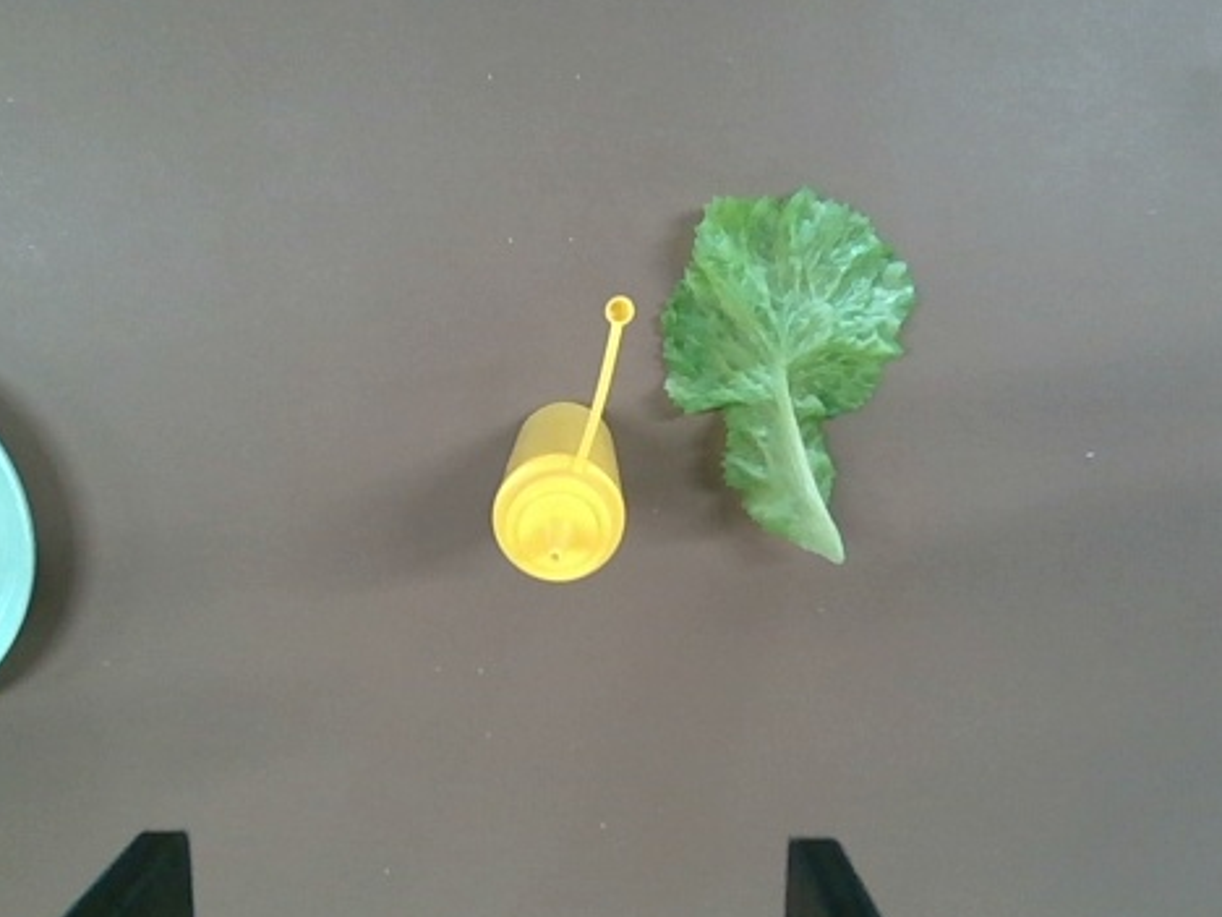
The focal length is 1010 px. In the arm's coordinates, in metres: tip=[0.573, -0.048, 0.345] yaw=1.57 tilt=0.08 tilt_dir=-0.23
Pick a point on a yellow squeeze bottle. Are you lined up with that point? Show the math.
Yellow squeeze bottle: at (562, 515)
Going straight down, the gripper lands at: (538, 557)
Error right in the picture ~ 0.009 m
Error up in the picture ~ 0.015 m
Picture right, in the arm's axes = (cos(yaw), sin(yaw)) = (cos(1.57), sin(1.57)) = (0.001, 1.000)
Picture up, in the arm's axes = (-sin(yaw), cos(yaw)) = (-1.000, 0.001)
Move = error right * picture right + error up * picture up = 0.009 * (0.001, 1.000) + 0.015 * (-1.000, 0.001) = (-0.015, 0.009) m
New position = tip + move = (0.573, -0.048) + (-0.015, 0.009) = (0.558, -0.039) m
Length of the move = sqrt((-0.015)**2 + 0.009**2) = 0.017 m
Lined up (within 0.02 m)? 0.017 < 0.02, so yes
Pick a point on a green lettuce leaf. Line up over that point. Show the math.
Green lettuce leaf: at (787, 312)
Going straight down, the gripper lands at: (538, 557)
Error right in the picture ~ 0.112 m
Error up in the picture ~ 0.081 m
Picture right, in the arm's axes = (cos(yaw), sin(yaw)) = (cos(1.57), sin(1.57)) = (0.001, 1.000)
Picture up, in the arm's axes = (-sin(yaw), cos(yaw)) = (-1.000, 0.001)
Move = error right * picture right + error up * picture up = 0.112 * (0.001, 1.000) + 0.081 * (-1.000, 0.001) = (-0.081, 0.112) m
New position = tip + move = (0.573, -0.048) + (-0.081, 0.112) = (0.492, 0.064) m
Length of the move = sqrt((-0.081)**2 + 0.112**2) = 0.138 m
Lined up before moving (within 0.02 m)? 0.138 >= 0.02, so no
